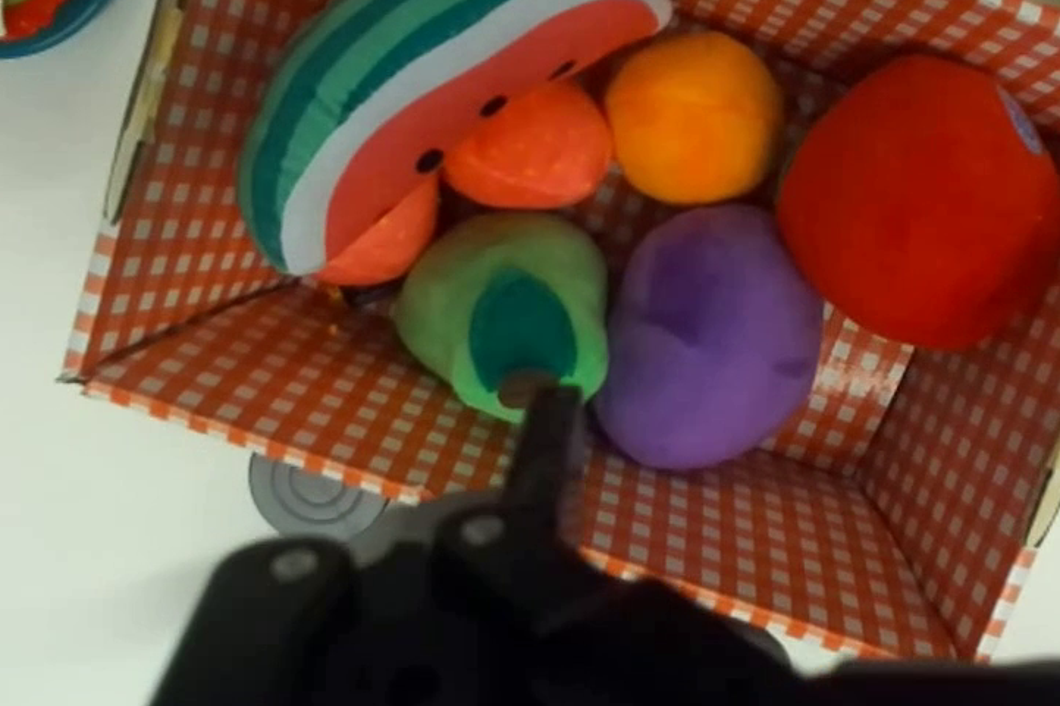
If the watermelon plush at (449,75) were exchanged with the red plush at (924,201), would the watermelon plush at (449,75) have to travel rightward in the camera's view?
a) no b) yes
b
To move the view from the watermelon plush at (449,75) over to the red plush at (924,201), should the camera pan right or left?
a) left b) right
b
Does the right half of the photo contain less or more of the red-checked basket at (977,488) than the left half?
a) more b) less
a
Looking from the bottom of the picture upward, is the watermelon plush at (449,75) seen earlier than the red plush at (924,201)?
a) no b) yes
a
